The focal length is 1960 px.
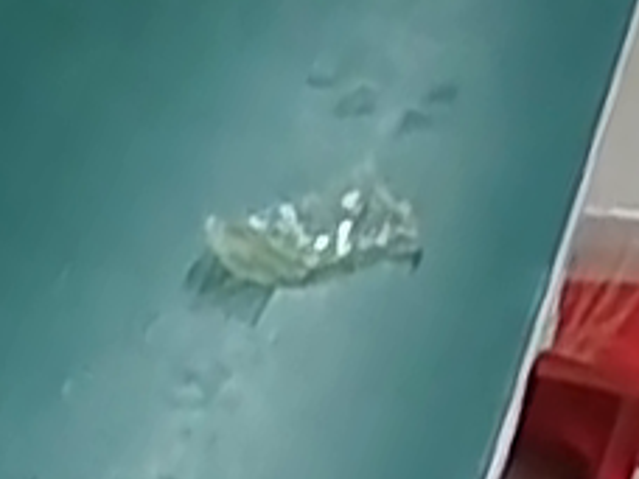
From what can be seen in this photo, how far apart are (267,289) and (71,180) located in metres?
0.062

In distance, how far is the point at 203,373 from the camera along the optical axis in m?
0.504

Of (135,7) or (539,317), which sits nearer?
(539,317)

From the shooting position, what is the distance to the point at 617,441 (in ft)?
4.241

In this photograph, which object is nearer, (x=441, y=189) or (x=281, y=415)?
(x=281, y=415)

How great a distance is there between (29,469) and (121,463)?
2.3 centimetres

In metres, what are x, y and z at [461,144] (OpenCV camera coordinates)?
(0.041, -0.028, 0.579)

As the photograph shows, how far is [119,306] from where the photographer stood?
522 millimetres

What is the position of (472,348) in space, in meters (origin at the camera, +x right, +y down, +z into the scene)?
(0.040, 0.029, 0.533)

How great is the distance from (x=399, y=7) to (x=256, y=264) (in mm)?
139

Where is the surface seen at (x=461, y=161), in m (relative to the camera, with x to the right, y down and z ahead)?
(0.040, -0.023, 0.573)

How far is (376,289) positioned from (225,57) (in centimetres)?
9.4

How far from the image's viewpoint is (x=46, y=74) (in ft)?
1.821

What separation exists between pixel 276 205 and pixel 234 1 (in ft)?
0.307

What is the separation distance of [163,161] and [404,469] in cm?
11.1

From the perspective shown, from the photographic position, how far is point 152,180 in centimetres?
53.4

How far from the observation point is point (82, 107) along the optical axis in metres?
0.550

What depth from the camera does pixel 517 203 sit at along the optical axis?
0.572 meters

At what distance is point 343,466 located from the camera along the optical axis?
493mm

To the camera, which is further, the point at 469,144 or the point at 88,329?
the point at 469,144

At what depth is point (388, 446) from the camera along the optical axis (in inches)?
19.75
